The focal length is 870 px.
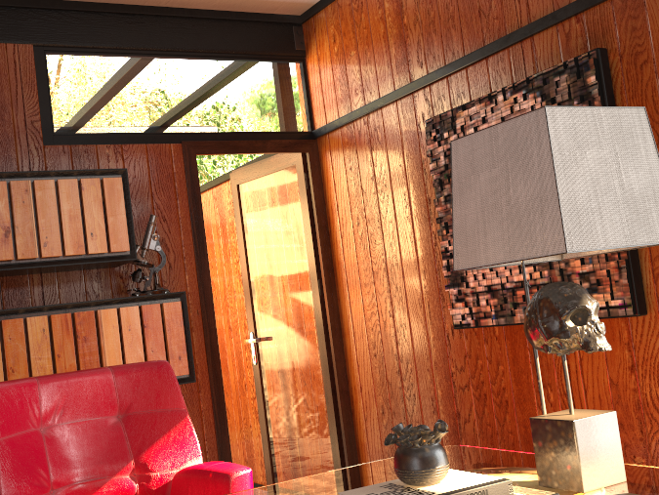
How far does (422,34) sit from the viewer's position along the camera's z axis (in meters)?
3.69

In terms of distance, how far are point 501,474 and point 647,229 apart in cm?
64

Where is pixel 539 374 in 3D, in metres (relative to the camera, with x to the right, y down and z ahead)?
(0.44, 0.27, 1.86)

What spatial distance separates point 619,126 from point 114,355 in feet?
7.73

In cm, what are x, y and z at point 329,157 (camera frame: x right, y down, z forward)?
(0, -45, 437)

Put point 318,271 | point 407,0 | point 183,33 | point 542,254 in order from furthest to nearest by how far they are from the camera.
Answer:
point 318,271, point 183,33, point 407,0, point 542,254

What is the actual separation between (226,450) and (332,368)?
2.40ft

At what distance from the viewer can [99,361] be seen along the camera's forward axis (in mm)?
3422

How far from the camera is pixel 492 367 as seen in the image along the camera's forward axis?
3458 mm

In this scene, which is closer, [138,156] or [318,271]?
[138,156]

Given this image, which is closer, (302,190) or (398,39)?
(398,39)

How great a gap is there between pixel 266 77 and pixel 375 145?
2.47ft

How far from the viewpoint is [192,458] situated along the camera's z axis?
101 inches

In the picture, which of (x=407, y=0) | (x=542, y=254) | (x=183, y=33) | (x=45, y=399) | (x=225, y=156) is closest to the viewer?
(x=542, y=254)

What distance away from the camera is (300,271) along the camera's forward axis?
455cm

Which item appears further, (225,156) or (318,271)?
(225,156)

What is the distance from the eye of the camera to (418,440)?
1.57m

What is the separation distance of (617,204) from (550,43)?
5.19 ft

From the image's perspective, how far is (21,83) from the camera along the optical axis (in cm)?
372

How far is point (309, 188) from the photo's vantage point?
4.49 m

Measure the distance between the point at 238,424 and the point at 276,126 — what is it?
2111 mm

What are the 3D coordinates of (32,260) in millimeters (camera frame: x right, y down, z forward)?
(-1175, 50, 3364)

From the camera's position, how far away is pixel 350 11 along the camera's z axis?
13.6 feet
